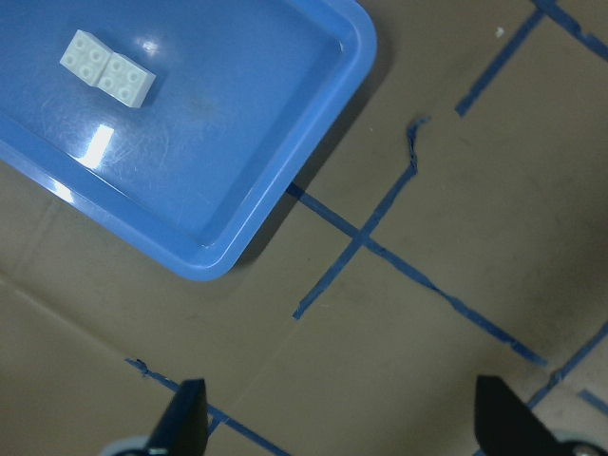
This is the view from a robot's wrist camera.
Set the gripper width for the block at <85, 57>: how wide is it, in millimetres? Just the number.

34

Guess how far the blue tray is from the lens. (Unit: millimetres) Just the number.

397

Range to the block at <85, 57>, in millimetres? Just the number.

359

